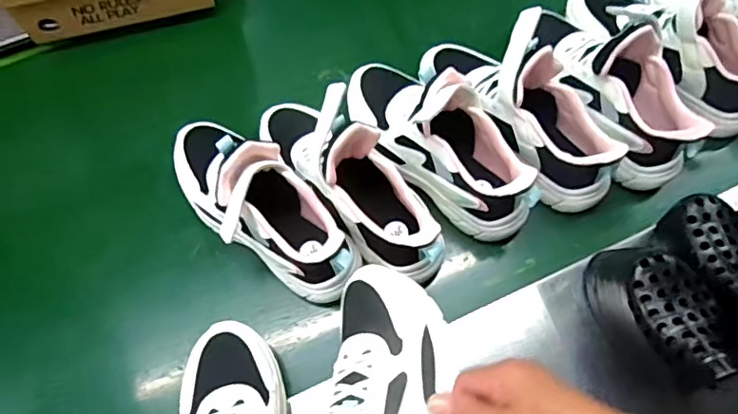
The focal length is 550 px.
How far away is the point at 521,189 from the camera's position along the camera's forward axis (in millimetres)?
557

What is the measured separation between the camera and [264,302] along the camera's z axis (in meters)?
0.627

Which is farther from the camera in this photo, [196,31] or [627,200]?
[196,31]

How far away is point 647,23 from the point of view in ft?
1.886

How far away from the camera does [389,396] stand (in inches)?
17.51

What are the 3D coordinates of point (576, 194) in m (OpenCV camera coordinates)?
(0.236, -0.015, 0.622)

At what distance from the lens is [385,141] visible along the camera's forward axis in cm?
63.7

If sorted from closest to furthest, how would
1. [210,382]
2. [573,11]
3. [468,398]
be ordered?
[468,398]
[210,382]
[573,11]

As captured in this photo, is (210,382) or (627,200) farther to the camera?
(627,200)

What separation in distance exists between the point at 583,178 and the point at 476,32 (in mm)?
271

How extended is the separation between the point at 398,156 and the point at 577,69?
0.766 feet

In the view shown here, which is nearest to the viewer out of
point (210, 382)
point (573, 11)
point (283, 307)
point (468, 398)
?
point (468, 398)

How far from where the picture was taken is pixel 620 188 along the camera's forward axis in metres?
0.655

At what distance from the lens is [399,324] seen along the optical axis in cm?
48.2

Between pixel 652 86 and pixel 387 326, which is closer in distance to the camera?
pixel 387 326

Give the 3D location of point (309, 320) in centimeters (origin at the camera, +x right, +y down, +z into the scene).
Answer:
(-6.7, 12.9, 62.0)

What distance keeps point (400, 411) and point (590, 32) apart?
0.501 m

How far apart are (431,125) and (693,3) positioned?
0.315 metres

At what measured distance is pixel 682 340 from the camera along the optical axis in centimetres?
44.6

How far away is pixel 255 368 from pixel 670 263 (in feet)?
1.268

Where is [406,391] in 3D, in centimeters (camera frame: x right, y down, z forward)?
(3.1, 15.2, 45.0)

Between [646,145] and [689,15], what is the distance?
0.491 feet

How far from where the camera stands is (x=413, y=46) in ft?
2.435
